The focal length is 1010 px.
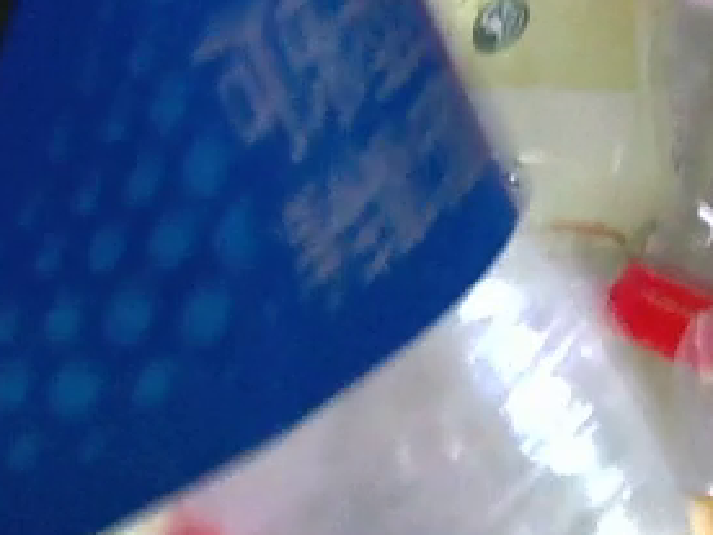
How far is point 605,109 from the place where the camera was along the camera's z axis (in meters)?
0.266

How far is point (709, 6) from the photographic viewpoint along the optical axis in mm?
235

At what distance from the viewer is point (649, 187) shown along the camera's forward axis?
0.923 feet

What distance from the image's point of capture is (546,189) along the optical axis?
269 mm
